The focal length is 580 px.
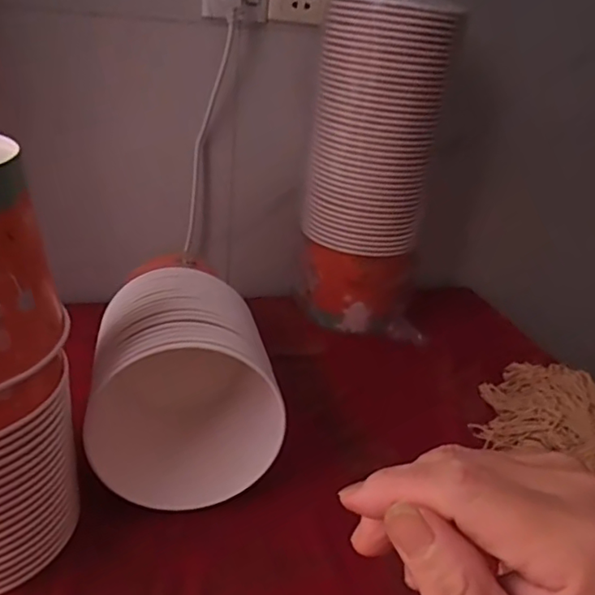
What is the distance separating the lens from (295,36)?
2.494 feet

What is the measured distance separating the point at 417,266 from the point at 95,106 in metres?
0.62

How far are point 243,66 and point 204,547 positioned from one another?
23.74 inches

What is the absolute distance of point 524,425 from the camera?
2.024ft

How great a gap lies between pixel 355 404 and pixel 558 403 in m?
0.22

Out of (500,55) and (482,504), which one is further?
(500,55)

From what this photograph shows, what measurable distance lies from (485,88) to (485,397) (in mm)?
402

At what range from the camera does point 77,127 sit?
776 mm

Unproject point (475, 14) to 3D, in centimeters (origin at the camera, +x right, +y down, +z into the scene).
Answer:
(23.2, -36.9, 75.0)

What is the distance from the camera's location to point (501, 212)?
83.6 centimetres

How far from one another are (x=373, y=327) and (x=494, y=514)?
64.4 cm

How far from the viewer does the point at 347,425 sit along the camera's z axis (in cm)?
64.8

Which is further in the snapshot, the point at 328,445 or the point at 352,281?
the point at 352,281

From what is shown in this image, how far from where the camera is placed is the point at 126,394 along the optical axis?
0.58 meters

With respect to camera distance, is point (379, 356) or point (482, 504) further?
point (379, 356)

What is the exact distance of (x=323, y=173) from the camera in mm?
760

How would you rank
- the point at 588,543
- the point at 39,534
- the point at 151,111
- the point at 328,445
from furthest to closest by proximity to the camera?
the point at 151,111
the point at 328,445
the point at 39,534
the point at 588,543

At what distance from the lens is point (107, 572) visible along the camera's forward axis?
1.493ft

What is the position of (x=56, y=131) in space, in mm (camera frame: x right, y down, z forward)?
(-326, -225, 770)

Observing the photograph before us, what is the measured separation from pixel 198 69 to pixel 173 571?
0.60m

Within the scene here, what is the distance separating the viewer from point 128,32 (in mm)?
743

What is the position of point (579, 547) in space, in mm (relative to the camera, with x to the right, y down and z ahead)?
(81, 72, 168)

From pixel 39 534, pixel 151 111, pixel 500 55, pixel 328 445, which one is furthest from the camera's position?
pixel 151 111
